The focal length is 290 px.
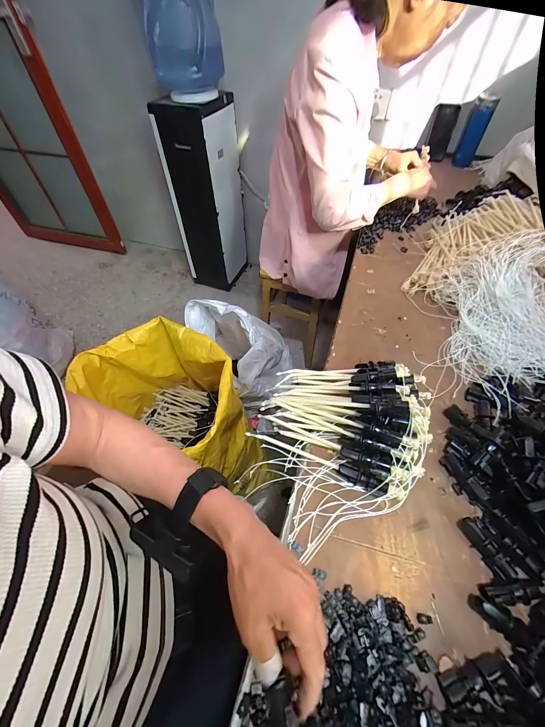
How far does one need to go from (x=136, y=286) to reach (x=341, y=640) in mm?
1744

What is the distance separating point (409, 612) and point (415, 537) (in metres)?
0.076

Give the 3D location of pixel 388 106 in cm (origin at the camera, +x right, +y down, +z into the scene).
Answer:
(43.5, -96.5, 107.9)

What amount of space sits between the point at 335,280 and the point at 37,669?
3.000 ft

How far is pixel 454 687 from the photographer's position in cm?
27.6

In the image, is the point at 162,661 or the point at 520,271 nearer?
the point at 162,661

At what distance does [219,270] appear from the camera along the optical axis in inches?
63.60

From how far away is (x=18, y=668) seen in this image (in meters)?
0.154

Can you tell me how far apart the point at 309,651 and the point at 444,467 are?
29.7 cm

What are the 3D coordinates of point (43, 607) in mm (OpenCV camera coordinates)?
(-136, 145, 171)

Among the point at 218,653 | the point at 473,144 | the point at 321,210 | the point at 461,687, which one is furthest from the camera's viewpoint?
the point at 473,144

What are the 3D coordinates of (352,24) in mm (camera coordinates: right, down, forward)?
(154, -656, 557)

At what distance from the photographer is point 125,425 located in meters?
0.302

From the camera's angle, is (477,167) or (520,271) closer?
(520,271)

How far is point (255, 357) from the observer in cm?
82.6

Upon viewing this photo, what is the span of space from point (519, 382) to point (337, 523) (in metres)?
0.387

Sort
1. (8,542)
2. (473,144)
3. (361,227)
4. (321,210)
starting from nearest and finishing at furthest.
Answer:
1. (8,542)
2. (321,210)
3. (361,227)
4. (473,144)

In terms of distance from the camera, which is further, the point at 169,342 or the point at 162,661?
the point at 169,342

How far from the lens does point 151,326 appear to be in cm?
72.7

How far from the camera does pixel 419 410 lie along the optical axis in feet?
1.214

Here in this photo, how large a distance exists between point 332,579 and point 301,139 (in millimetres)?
819

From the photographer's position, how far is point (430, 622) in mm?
310

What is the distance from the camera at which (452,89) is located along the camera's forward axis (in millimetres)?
975
